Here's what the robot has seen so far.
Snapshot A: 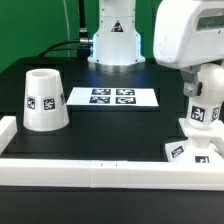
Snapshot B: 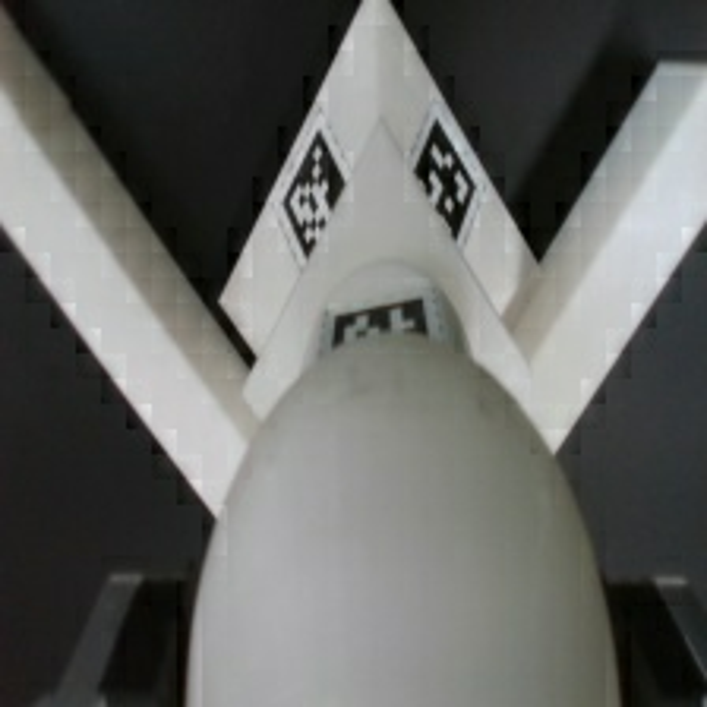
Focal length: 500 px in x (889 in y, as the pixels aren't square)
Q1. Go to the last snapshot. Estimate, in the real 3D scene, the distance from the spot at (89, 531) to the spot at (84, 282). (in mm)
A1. 81 mm

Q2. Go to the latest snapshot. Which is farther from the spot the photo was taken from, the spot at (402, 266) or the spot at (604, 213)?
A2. the spot at (604, 213)

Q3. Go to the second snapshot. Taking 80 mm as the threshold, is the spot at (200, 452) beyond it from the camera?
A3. yes

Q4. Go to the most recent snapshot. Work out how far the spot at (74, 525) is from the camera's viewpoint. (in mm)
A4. 213 mm

